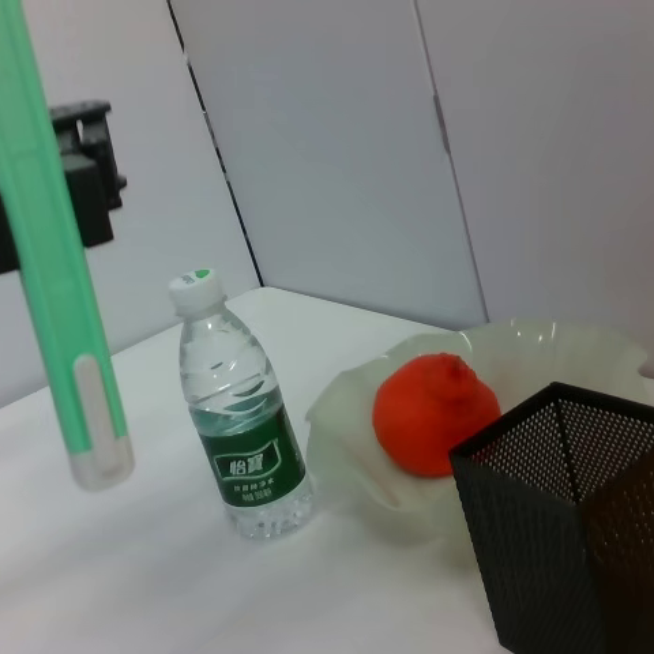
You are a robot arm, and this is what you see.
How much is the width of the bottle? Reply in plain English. Something like 5.7 centimetres.
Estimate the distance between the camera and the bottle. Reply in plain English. The bottle sits about 50.4 centimetres away.
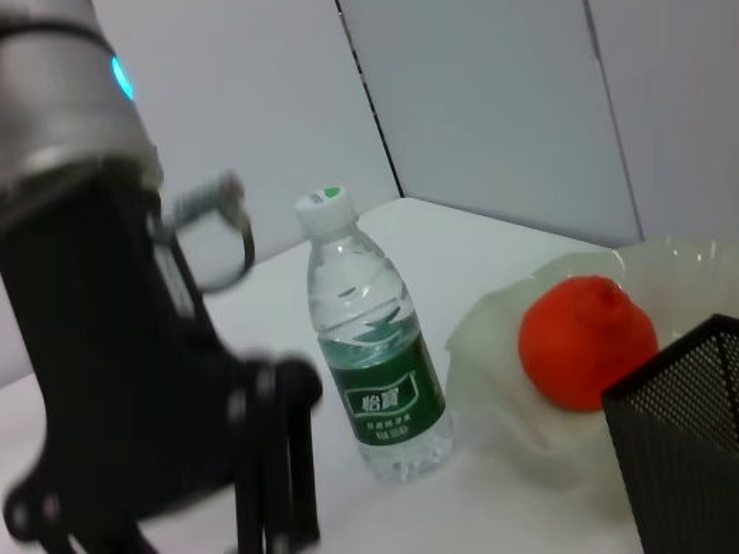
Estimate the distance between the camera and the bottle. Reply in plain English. The bottle sits about 48.4 centimetres away.
